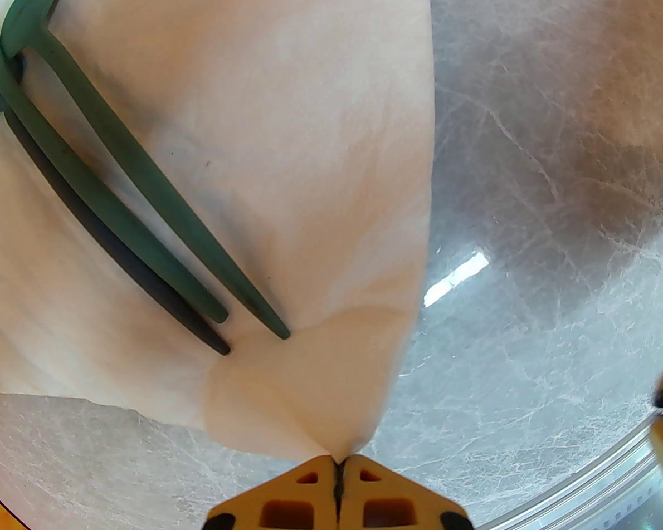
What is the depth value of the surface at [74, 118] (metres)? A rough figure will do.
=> about 0.09 metres
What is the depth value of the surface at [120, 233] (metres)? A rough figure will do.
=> about 0.10 metres
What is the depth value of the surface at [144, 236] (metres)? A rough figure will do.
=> about 0.10 metres
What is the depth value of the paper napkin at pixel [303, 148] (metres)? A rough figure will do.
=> about 0.09 metres
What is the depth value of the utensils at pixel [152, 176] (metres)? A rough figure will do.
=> about 0.10 metres
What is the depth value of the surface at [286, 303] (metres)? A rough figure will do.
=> about 0.11 metres
